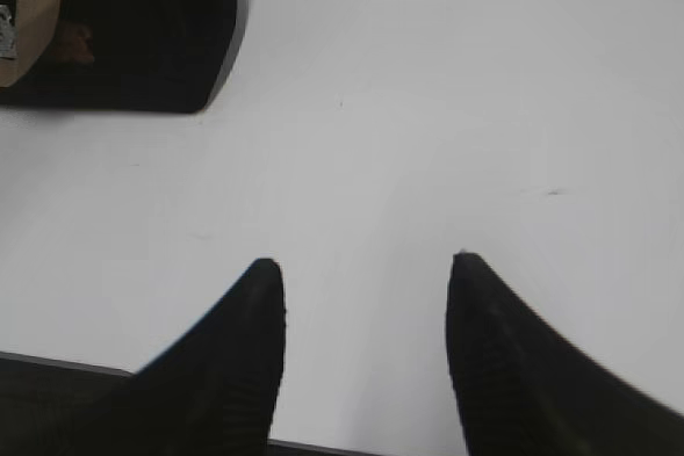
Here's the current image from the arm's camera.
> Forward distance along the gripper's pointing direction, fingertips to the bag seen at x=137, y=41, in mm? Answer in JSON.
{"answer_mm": 287}
